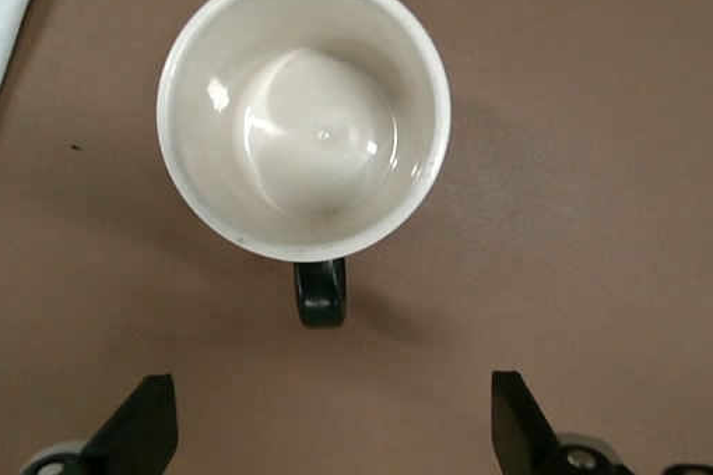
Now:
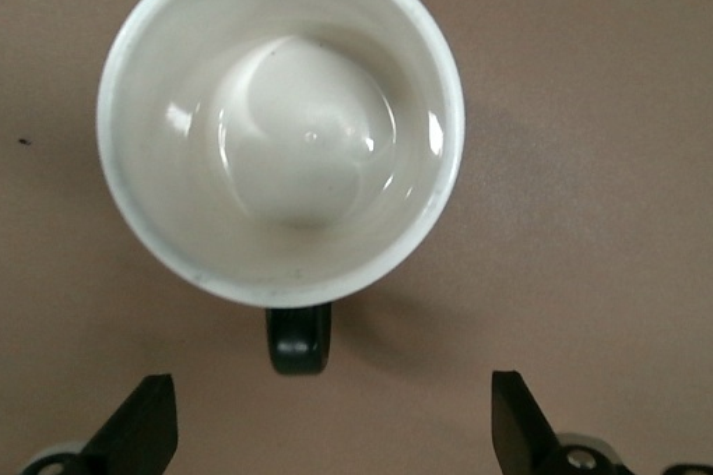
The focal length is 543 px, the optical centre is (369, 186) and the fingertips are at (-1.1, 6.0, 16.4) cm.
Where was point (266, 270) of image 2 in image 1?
[292, 236]
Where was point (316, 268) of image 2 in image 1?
[333, 234]
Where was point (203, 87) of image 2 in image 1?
[232, 92]
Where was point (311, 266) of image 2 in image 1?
[328, 233]
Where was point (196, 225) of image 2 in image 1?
[232, 204]
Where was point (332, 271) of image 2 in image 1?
[345, 235]
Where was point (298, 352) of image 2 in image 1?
[322, 306]
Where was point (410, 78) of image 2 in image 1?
[407, 83]
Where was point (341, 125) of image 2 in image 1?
[349, 124]
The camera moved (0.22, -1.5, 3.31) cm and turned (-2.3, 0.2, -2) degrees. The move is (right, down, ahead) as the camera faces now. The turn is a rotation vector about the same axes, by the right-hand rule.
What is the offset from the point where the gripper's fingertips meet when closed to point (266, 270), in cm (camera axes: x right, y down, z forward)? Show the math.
Same point in image 1: (292, 236)
Lens distortion: small
Corrected for the turn = (292, 236) rotated by (2.3, -0.2, 2) degrees = (289, 211)
Parallax in y = 211 − 270 = -59 px
Pixels from centre = 211 − 186 = 25 px
Depth = (focal length × move down − pixels from centre × move ahead) ÷ parallax = (543 × (-1.5) − 25 × 3.31) ÷ (-59) = (-814.5 − 82.75) ÷ (-59) = -897.25 ÷ (-59) = 15.2 cm
Right of the camera = (x − centre x) × depth ÷ focal length = (266 − 369) × 15.2 ÷ 543 = -2.9 cm
Down from the camera = (y − centre y) × depth ÷ focal length = (270 − 186) × 15.2 ÷ 543 = 2.4 cm
Offset = (right, down, depth) − fingertips = (-2.9, 2.4, 15.2) − (-1.1, 6.0, 16.4) = (-1.8, -3.6, -1.2) cm
Between the fingers? no
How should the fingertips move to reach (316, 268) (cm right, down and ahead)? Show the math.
Same point in image 1: (333, 234)
Lens distortion: small
Corrected for the turn = (333, 234) rotated by (2.3, -0.2, 2) degrees = (330, 211)
Parallax in y = 211 − 268 = -57 px
Pixels from centre = 211 − 186 = 25 px
Depth = (focal length × move down − pixels from centre × move ahead) ÷ parallax = (543 × (-1.5) − 25 × 3.31) ÷ (-57) = (-814.5 − 82.75) ÷ (-57) = -897.25 ÷ (-57) = 15.7 cm
Right of the camera = (x − centre x) × depth ÷ focal length = (316 − 369) × 15.7 ÷ 543 = -1.5 cm
Down from the camera = (y − centre y) × depth ÷ focal length = (268 − 186) × 15.7 ÷ 543 = 2.4 cm
Offset = (right, down, depth) − fingertips = (-1.5, 2.4, 15.7) − (-1.1, 6.0, 16.4) = (-0.4, -3.6, -0.7) cm
Between the fingers? no
